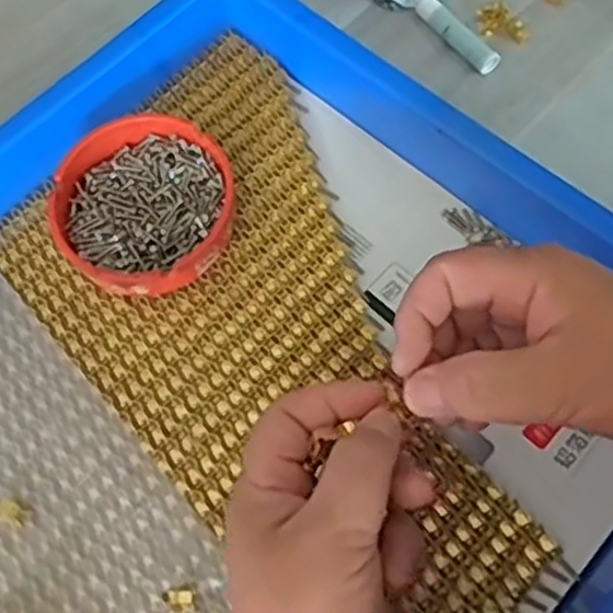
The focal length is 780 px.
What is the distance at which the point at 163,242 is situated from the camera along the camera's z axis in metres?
0.41

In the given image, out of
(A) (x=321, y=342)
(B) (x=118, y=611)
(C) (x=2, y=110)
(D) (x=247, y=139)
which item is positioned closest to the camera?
(B) (x=118, y=611)

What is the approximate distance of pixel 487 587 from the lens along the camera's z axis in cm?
36.7

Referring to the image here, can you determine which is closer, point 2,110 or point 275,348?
point 275,348

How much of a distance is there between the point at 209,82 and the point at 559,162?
222 millimetres

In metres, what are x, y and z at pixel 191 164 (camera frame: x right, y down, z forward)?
(-0.065, -0.080, 0.426)

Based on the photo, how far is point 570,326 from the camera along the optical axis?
11.15 inches

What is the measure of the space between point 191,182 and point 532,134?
0.22 m

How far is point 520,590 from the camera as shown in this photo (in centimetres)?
36.6

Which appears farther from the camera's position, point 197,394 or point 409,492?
point 197,394

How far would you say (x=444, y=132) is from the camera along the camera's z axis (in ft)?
1.31

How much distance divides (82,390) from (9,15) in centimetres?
28.1

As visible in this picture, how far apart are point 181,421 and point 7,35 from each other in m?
0.30

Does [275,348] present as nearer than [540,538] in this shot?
No

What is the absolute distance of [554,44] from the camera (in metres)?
0.50

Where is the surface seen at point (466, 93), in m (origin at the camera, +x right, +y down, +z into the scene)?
(0.105, -0.140, 0.498)

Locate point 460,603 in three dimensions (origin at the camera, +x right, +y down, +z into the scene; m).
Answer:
(0.065, 0.124, 0.365)

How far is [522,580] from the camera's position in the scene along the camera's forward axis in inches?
14.44

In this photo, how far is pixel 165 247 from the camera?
410 mm

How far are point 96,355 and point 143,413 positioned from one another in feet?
0.13

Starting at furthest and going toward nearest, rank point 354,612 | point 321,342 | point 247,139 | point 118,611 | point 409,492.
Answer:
point 247,139
point 321,342
point 118,611
point 409,492
point 354,612

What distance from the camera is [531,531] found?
374 mm

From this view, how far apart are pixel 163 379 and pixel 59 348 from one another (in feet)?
0.20
